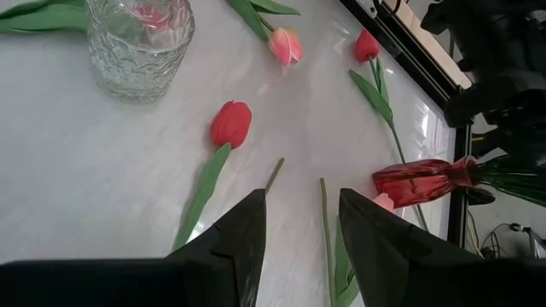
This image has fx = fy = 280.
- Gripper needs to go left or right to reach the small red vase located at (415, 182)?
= right
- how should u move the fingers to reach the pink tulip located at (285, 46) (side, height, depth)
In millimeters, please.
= 2 to the left, 62 up and 232 forward
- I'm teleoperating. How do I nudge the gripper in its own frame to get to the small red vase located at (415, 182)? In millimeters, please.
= 160 to the right, 95 down and 210 forward
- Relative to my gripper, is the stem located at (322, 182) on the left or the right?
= right
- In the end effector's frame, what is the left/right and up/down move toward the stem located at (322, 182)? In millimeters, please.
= 42 to the right and 87 down
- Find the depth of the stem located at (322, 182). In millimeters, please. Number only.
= 321
